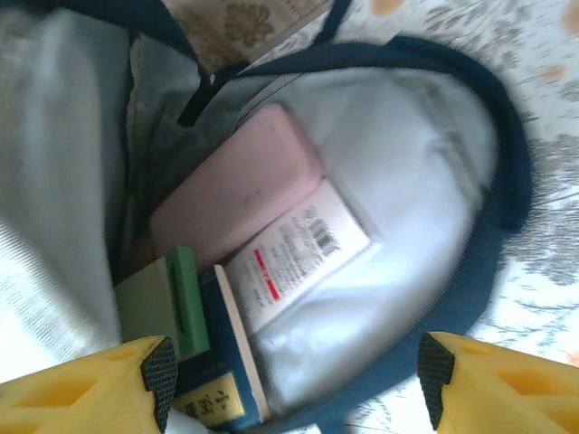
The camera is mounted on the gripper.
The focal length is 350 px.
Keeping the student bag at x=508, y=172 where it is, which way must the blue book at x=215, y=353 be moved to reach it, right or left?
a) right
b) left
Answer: a
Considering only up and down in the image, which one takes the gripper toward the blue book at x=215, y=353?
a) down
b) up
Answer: a
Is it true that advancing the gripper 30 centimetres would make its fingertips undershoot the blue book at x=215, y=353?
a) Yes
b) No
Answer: b
